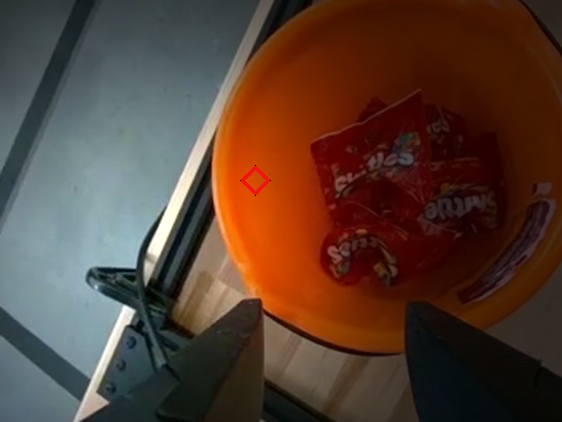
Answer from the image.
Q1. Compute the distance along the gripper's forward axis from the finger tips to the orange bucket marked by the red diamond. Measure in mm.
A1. 170mm

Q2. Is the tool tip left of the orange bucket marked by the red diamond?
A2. nope

